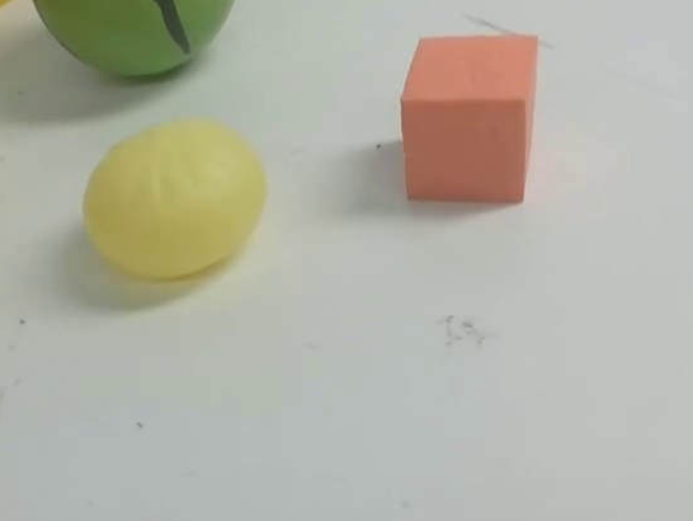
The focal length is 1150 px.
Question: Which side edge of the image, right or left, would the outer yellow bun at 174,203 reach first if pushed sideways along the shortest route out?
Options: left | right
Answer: left

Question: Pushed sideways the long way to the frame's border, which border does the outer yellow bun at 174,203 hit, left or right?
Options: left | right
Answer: right

